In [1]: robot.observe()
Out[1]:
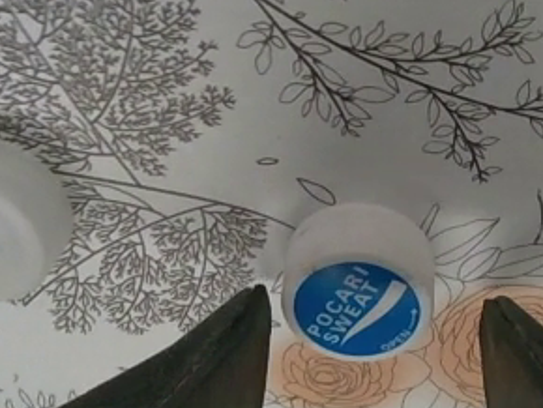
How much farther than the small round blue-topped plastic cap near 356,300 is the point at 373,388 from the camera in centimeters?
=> Roughly 3.4 centimetres.
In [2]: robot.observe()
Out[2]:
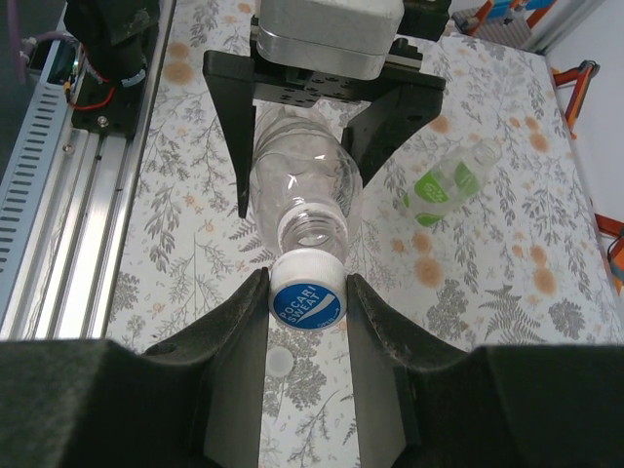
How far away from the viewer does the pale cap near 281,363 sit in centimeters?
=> Roughly 41.4 centimetres.
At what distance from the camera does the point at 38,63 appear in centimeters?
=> Roughly 47.7 centimetres.
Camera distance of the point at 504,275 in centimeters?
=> Roughly 54.9 centimetres.
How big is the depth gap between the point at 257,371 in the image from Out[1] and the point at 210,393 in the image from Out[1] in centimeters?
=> Roughly 3.4 centimetres.
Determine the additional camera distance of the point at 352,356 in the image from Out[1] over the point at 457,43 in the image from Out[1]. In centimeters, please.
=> Roughly 2.5 centimetres.
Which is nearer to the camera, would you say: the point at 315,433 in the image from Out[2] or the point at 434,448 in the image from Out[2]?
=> The point at 434,448 in the image from Out[2].
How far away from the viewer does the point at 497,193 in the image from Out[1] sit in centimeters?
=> Roughly 13.8 centimetres.
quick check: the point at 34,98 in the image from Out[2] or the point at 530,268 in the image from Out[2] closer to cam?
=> The point at 34,98 in the image from Out[2].
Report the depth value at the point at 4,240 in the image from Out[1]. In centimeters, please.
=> Roughly 14.4 centimetres.
